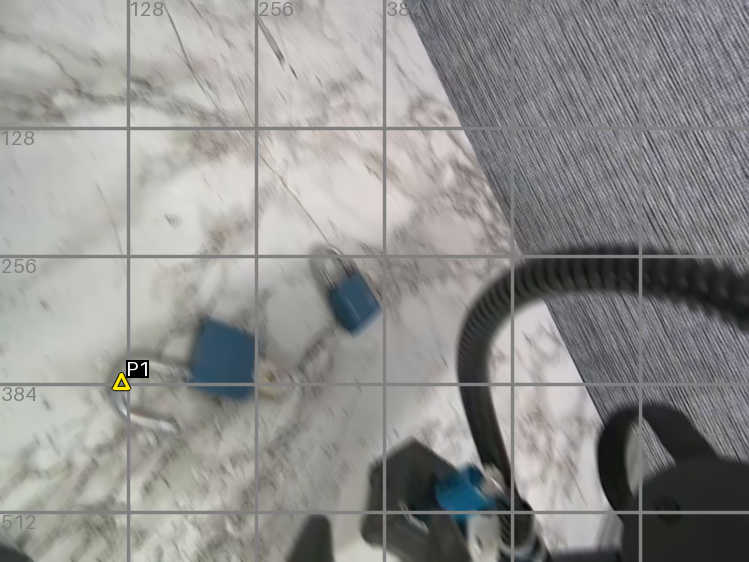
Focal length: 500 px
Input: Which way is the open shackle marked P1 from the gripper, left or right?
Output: left
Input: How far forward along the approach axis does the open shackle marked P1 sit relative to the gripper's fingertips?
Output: 5 inches
